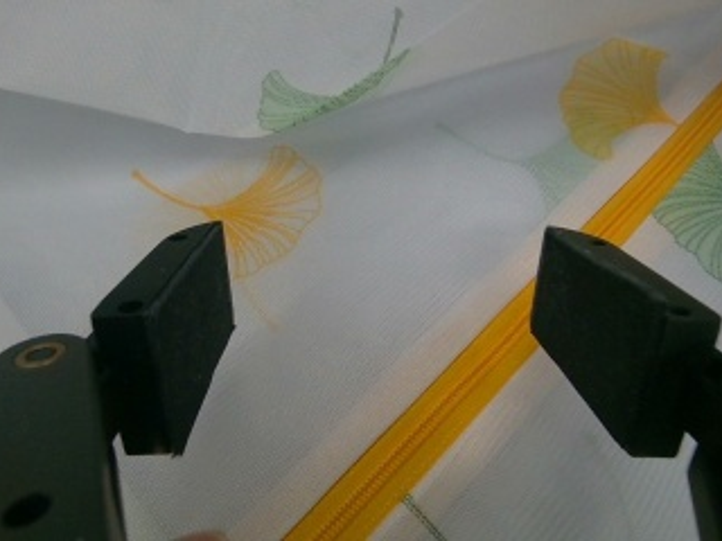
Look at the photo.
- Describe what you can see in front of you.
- I see pale, slightly sheer fabric printed with yellow and green fan-shaped leaves. A yellow zipper runs diagonally across it, and my two dark gripper jaws are in view on the left and right.
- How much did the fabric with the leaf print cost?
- I can't tell the fabric's price from this photo.
- does pixel (289, 305) sit closer to the lens than pixel (129, 386) does
(yes/no)
- no
- delta depth the zipper seen at (687, 147) vs pixel (145, 350)? Give it in inches.
- 3.0 in
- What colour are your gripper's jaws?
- Black
- Can you tell me whether pixel (402, 136) or pixel (265, 307) is closer to the camera?
- pixel (265, 307)
